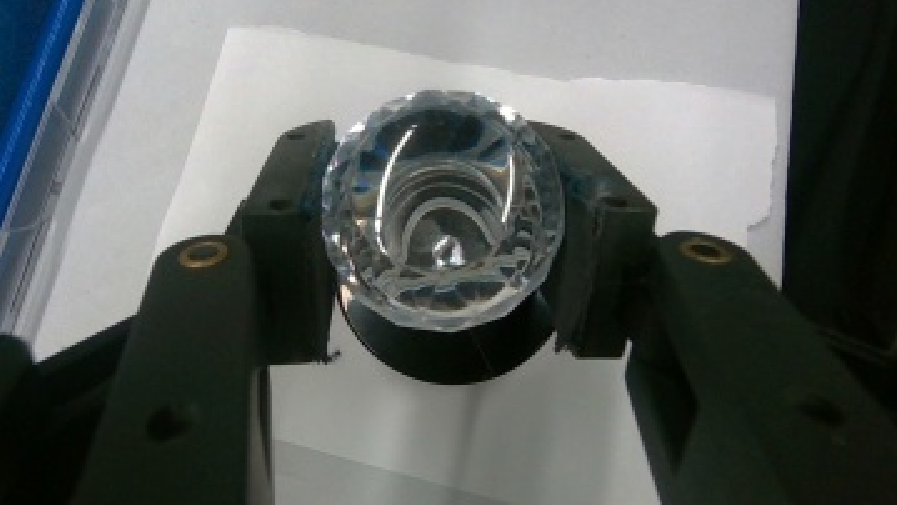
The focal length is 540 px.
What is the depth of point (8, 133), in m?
0.140
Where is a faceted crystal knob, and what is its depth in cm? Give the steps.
Position in the image: (441, 188)
Endpoints: (443, 93), (443, 331)
Size in the image = 331 - 93 = 238 px
True size ≈ 4.3 cm
Distance = focal length * true size / size in the image = 540 * 4.3 / 238 = 9.8 cm
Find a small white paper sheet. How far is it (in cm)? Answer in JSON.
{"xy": [523, 438], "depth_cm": 12.5}
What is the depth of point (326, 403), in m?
0.131
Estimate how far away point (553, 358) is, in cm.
12.8
